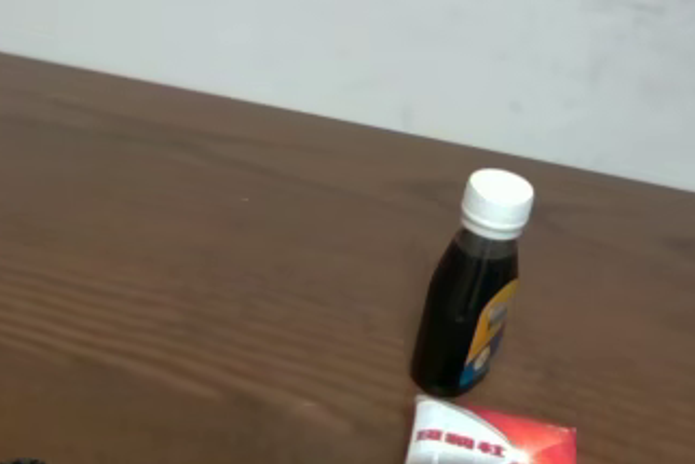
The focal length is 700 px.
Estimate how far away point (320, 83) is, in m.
0.597
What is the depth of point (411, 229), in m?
0.483
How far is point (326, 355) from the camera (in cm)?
36.4
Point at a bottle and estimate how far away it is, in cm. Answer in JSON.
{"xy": [471, 288], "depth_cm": 32.1}
